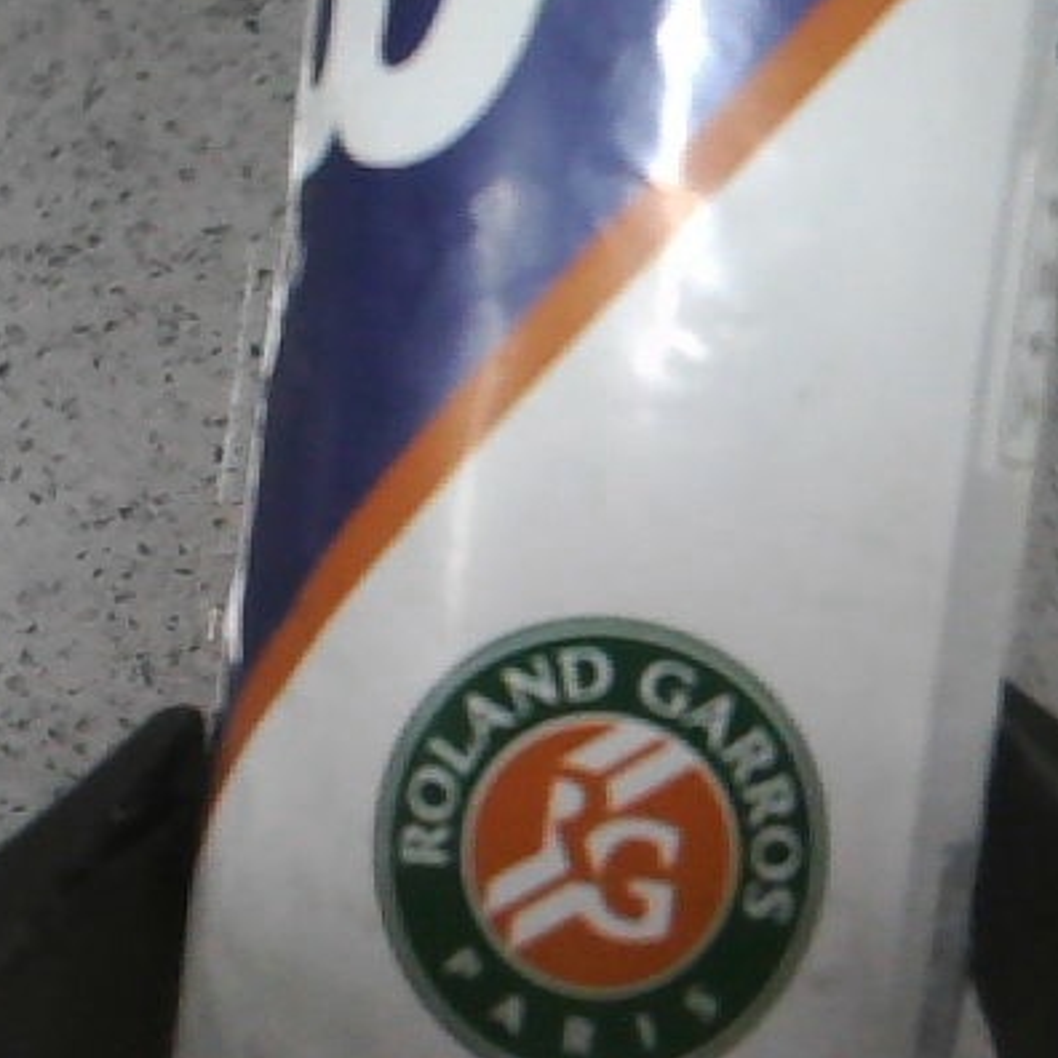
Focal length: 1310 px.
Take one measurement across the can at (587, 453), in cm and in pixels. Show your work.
Actual span ≈ 4.9 cm
Edge pixels: (264, 412), (1025, 509)
Span in pixels = √((1025 - 264)² + (509 - 412)²) = 767 px
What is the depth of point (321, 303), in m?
0.08
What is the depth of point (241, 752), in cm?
8.4
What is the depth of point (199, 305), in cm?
22.9
